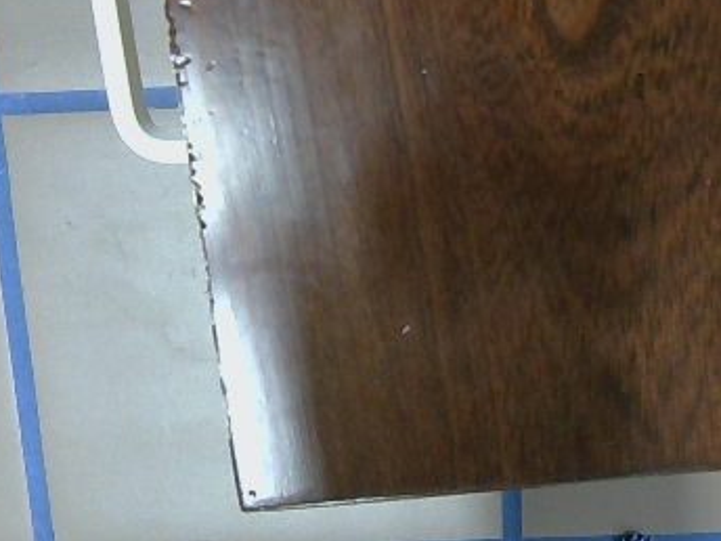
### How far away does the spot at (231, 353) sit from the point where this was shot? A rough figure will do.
about 10 in

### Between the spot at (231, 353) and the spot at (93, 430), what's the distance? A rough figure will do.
about 11 in

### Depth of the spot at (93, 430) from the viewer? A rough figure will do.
about 21 in

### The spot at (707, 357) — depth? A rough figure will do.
about 10 in

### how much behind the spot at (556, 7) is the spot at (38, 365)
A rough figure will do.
about 11 in

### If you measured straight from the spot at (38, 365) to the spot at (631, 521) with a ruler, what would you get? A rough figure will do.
about 12 in

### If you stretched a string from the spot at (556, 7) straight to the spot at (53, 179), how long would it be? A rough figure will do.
about 12 in

